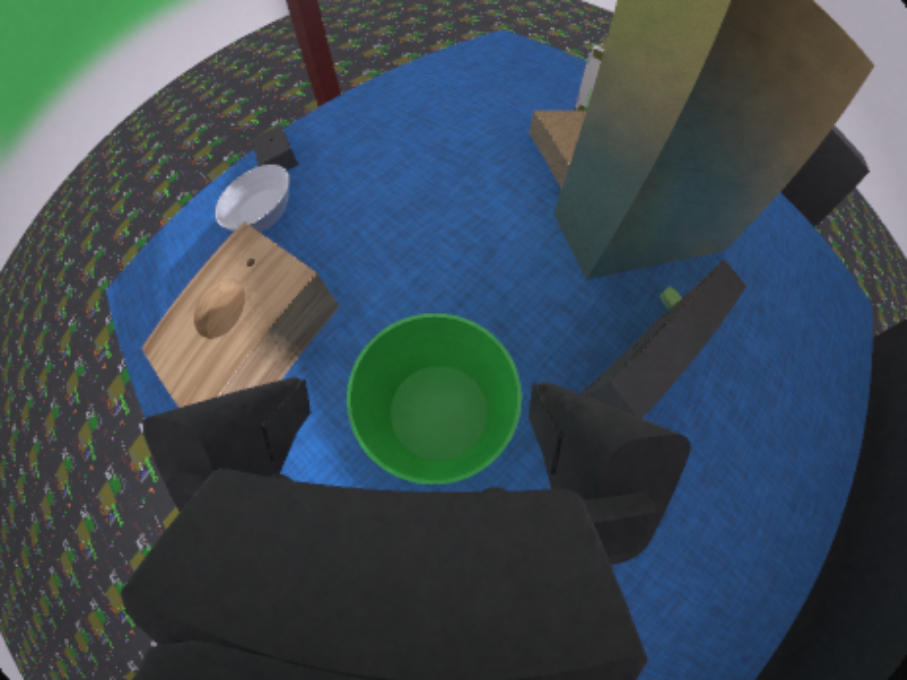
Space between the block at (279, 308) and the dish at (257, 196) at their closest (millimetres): 21
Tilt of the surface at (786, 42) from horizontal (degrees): 90
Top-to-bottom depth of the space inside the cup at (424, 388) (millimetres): 60
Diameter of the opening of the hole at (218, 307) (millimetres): 48
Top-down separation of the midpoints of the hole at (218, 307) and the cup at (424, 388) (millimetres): 166
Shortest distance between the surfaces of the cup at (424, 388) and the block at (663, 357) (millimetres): 38
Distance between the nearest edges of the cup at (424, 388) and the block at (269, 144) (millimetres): 263
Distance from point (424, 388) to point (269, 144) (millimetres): 319
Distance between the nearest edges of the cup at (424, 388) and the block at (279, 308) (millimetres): 69
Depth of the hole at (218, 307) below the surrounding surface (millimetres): 17
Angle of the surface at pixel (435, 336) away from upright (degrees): 9
